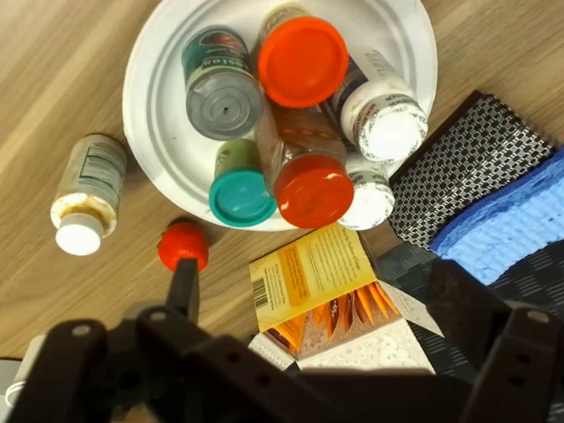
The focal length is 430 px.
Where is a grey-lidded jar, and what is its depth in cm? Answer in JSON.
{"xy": [223, 108], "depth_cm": 24.6}
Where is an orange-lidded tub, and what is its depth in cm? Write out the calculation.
Position in the image: (304, 61)
Opposite edges: (261, 81), (344, 42)
Apparent size = sqrt((344 - 261)**2 + (81 - 42)**2) = 92 px
Real size ~ 5.0 cm
Distance = focal length * real size / apparent size = 430 * 5.0 / 92 = 23.4 cm
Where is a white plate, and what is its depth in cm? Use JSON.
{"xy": [168, 155], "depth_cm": 32.8}
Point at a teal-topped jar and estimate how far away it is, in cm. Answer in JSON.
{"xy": [241, 197], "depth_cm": 31.1}
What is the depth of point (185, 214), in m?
0.384
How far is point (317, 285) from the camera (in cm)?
36.7
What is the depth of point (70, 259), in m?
0.412
